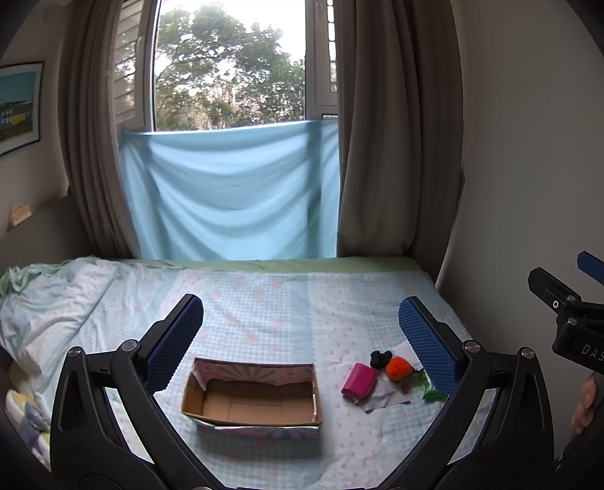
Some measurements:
> Tell me the distance from the viewpoint to point column 155, row 128.
A) 28.9 centimeters
B) 44.0 centimeters
C) 102.4 centimeters
D) 67.1 centimeters
C
> How far away from the viewer does point column 245, row 225 sit?
A) 67.0 centimeters
B) 36.0 centimeters
C) 124.9 centimeters
C
> Between point column 249, row 406 and point column 202, row 270, which is at greater depth?
A) point column 202, row 270
B) point column 249, row 406
A
> If I'm looking through this camera, how far away is point column 318, row 60?
A) 91.2 centimeters
B) 51.5 centimeters
C) 161.4 centimeters
A
> Length of the straight line joining point column 155, row 128 and point column 318, row 60?
A) 33.0 centimeters
B) 46.9 centimeters
C) 94.8 centimeters
D) 66.7 centimeters
C
> Tell me the distance from the viewpoint to point column 274, row 51.
A) 90.2 centimeters
B) 64.0 centimeters
A
